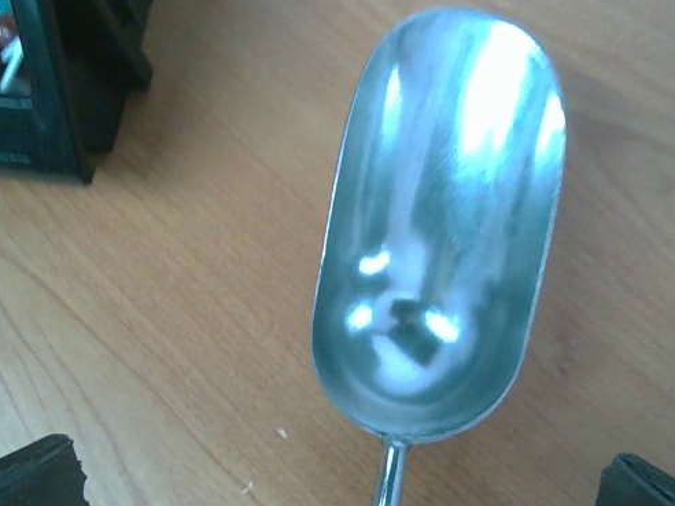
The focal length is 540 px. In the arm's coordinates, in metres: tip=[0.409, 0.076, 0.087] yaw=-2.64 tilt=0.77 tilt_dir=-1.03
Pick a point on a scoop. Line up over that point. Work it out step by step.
Scoop: pixel (449, 178)
Where the gripper would land: (354, 472)
Error right in the image ≈ 0.027 m
Error up in the image ≈ 0.076 m
Image right, in the arm's axes = (cos(yaw), sin(yaw)) = (cos(-2.64), sin(-2.64)) = (-0.877, -0.481)
Image up, in the arm's axes = (-sin(yaw), cos(yaw)) = (0.481, -0.877)
Move = error right · image right + error up · image up = 0.027 · (-0.877, -0.481) + 0.076 · (0.481, -0.877) = (0.013, -0.080) m
Target = tip + move = (0.409, 0.076) + (0.013, -0.080) = (0.422, -0.004) m
Distance to move = √(0.013² + (-0.080)²) = 0.081 m
Lined up to begin with (within 0.02 m)? 0.081 ≥ 0.02, so no
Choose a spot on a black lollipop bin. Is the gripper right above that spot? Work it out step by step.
Black lollipop bin: pixel (10, 69)
Where the gripper would land: (354, 472)
Error right in the image ≈ -0.132 m
Error up in the image ≈ 0.144 m
Image right, in the arm's axes = (cos(yaw), sin(yaw)) = (cos(-2.64), sin(-2.64)) = (-0.877, -0.481)
Image up, in the arm's axes = (-sin(yaw), cos(yaw)) = (0.481, -0.877)
Move = error right · image right + error up · image up = -0.132 · (-0.877, -0.481) + 0.144 · (0.481, -0.877) = (0.185, -0.063) m
Target = tip + move = (0.409, 0.076) + (0.185, -0.063) = (0.594, 0.013) m
Distance to move = √(0.185² + (-0.063)²) = 0.195 m
Lined up (within 0.02 m)? 0.195 ≥ 0.02, so no
